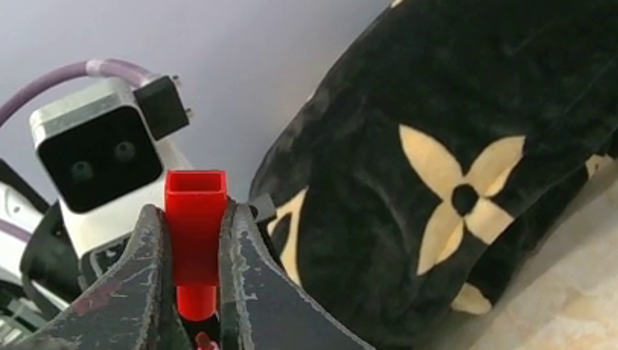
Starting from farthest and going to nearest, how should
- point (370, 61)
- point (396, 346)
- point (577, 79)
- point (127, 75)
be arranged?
point (370, 61) > point (396, 346) > point (577, 79) > point (127, 75)

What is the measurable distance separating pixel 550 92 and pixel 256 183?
331 mm

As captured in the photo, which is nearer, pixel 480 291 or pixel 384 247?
pixel 384 247

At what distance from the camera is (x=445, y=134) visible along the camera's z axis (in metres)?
0.598

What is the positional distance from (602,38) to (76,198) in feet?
1.634

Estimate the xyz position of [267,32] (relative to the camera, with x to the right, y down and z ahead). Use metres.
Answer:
(-0.054, -0.178, 0.811)

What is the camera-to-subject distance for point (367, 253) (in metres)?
0.612

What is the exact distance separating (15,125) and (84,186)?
581 millimetres

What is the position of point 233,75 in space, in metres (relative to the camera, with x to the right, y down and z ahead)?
(-0.097, -0.127, 0.824)

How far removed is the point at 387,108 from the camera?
0.626m

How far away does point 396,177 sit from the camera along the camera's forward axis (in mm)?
605

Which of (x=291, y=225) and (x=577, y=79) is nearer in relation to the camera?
(x=577, y=79)

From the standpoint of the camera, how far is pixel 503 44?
61.0 cm

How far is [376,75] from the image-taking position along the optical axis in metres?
0.661

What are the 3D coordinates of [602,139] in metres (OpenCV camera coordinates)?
(0.245, -0.032, 0.592)

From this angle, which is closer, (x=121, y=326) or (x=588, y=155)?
(x=121, y=326)

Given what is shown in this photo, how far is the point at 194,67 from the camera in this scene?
0.805 metres

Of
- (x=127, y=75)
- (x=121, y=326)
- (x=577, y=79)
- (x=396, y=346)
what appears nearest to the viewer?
(x=121, y=326)

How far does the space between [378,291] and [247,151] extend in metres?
0.330

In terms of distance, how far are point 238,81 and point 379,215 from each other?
0.309 m

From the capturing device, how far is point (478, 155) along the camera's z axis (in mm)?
596

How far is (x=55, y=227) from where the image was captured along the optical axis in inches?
12.27

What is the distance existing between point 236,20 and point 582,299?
47.3 cm
